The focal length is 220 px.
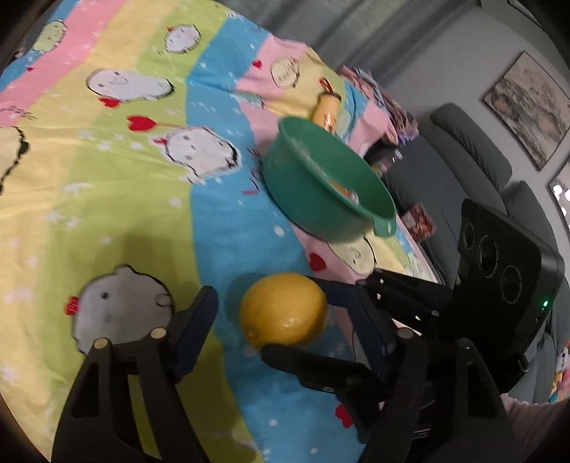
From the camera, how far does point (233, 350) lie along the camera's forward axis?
0.126 metres

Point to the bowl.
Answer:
(331,182)

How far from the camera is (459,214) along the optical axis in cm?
72.3

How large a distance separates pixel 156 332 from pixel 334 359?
3.18 inches

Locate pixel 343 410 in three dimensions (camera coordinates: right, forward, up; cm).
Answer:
(4.8, 13.3, -14.8)

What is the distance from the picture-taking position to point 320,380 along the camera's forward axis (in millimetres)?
85

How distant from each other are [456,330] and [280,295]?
12.3 centimetres

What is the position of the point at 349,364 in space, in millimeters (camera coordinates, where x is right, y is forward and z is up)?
(30, 87, -63)

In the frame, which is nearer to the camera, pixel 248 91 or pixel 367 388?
pixel 367 388

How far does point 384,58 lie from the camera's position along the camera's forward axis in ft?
3.215

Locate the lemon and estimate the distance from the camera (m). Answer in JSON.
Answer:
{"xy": [283, 311], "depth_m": 0.118}

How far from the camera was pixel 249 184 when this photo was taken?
0.840 ft

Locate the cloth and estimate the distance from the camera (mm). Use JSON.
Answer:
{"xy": [125, 185], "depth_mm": 147}

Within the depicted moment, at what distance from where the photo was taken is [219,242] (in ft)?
0.589

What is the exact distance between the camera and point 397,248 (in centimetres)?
45.4

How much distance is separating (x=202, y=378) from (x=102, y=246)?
109mm

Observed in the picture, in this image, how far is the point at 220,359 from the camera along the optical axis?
11.7 cm

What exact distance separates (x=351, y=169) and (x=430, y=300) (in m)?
0.285

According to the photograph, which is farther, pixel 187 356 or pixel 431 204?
pixel 431 204

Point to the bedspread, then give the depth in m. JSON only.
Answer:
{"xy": [125, 214], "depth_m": 0.135}

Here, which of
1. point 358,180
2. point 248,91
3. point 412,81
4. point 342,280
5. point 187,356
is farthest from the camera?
point 412,81
